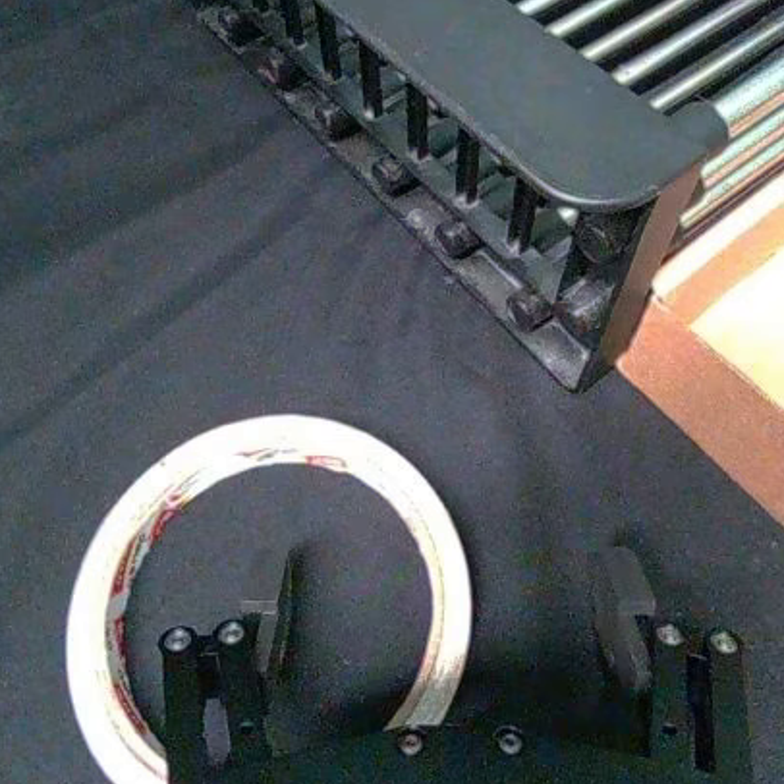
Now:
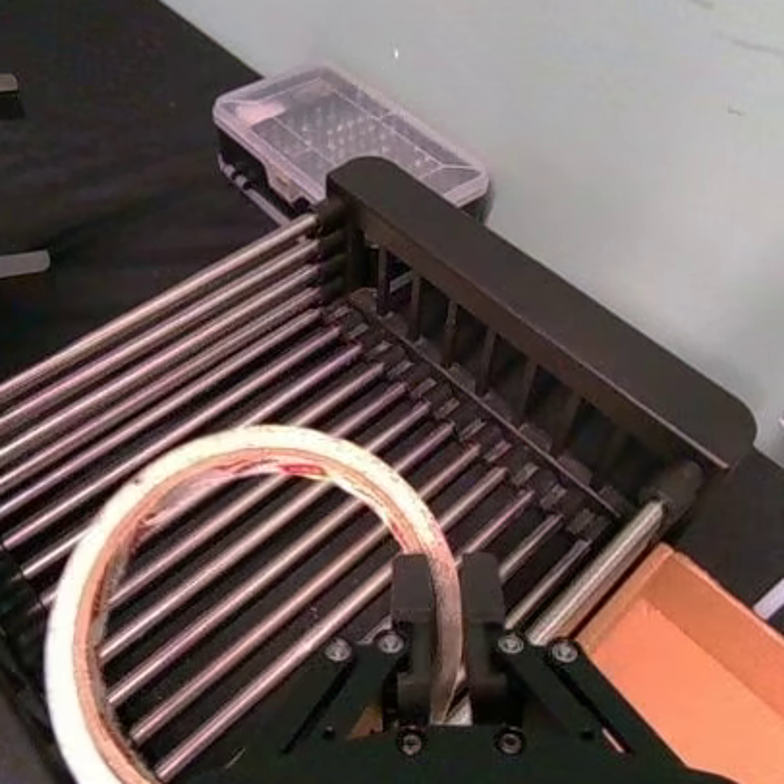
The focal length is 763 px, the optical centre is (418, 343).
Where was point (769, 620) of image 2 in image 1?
out of view
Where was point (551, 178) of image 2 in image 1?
out of view
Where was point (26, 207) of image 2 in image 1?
out of view
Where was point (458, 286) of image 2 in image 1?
out of view
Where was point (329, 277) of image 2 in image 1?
out of view
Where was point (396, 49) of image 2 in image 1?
out of view
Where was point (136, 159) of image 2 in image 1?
out of view
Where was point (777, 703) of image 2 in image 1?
out of view
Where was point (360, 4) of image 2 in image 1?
out of view
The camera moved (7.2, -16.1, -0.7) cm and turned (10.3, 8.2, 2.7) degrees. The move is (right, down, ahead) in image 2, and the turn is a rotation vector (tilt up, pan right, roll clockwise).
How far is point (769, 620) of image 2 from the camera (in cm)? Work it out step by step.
Match in image 1: out of view, so can't triangulate
Estimated depth ≈ 31.5 cm
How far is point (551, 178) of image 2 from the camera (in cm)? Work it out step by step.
Match in image 1: out of view, so can't triangulate
Estimated depth ≈ 40.2 cm
